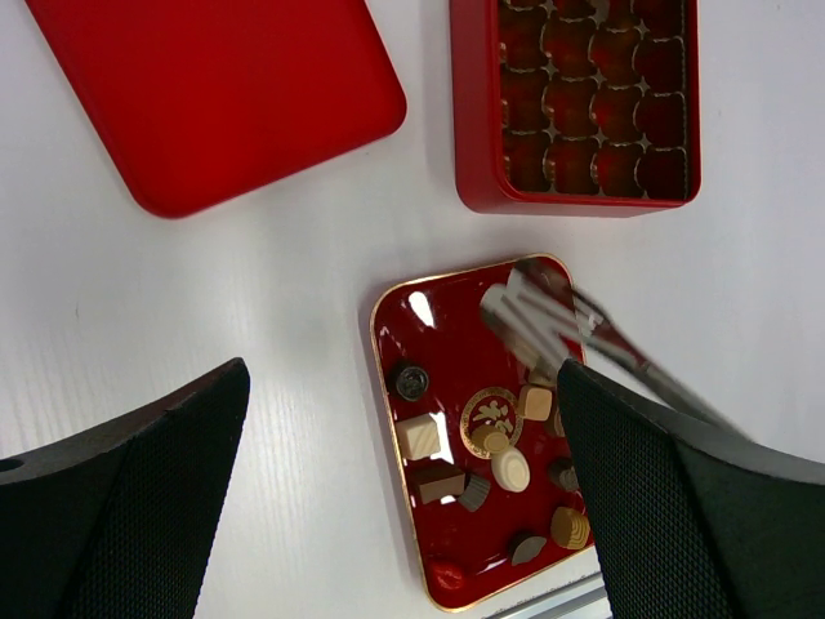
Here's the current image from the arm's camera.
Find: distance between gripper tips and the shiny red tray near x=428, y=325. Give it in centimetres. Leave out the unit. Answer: 21.6
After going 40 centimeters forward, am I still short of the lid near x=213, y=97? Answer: No.
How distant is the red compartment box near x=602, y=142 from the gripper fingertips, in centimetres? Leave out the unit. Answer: 29.8
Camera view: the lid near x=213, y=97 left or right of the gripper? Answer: left
